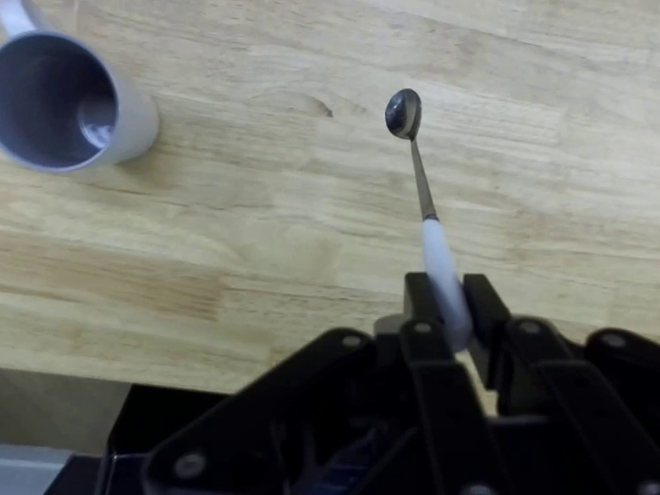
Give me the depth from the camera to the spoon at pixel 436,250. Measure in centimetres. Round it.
I'd say 17 centimetres.
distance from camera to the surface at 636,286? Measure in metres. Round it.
Estimated at 0.51 metres.
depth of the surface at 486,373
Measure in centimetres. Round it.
About 14 centimetres from the camera.
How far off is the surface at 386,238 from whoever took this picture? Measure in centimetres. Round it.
I'd say 48 centimetres.
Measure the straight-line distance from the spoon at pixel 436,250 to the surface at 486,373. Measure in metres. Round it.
Looks like 0.05 metres.
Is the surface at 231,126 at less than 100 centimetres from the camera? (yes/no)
yes
